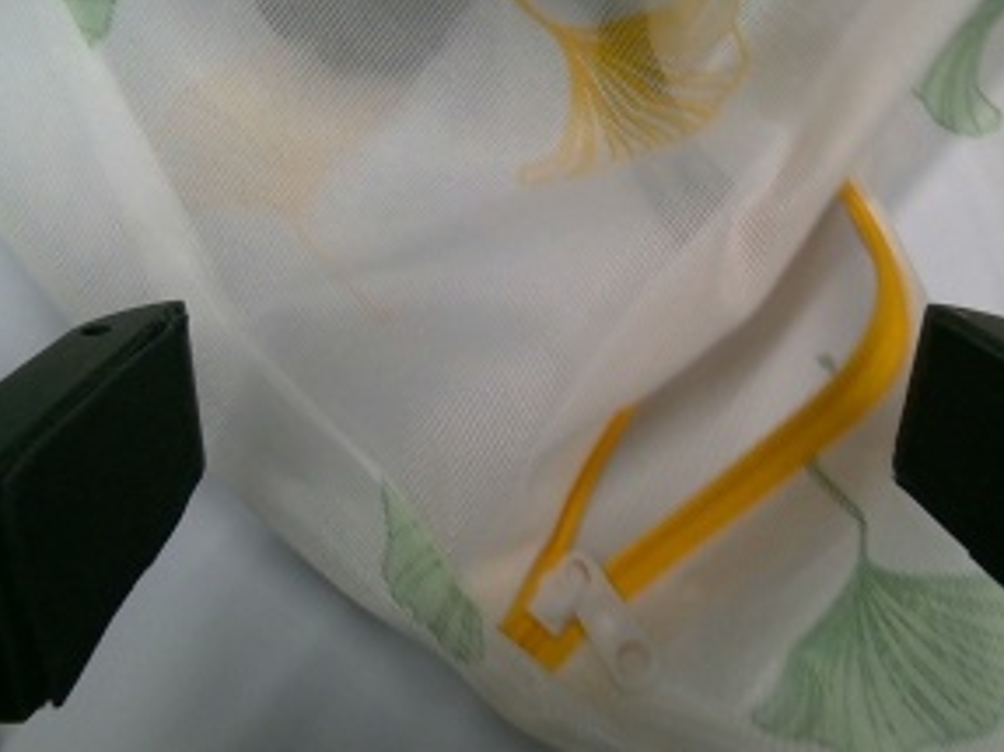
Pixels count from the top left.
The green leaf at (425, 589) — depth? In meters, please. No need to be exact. 0.10m
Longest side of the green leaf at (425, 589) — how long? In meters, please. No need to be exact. 0.02m
